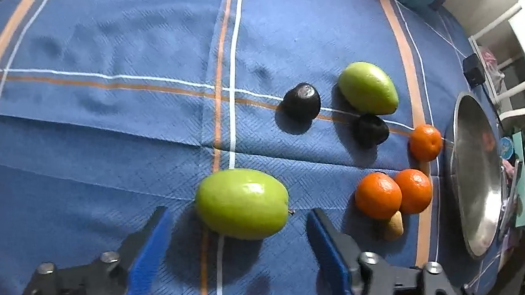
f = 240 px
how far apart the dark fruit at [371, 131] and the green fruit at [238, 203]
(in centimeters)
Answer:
12.0 centimeters
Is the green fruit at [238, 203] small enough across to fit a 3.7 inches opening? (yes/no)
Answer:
yes
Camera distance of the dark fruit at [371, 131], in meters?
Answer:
0.161 meters
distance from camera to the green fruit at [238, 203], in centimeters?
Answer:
11.3 centimeters
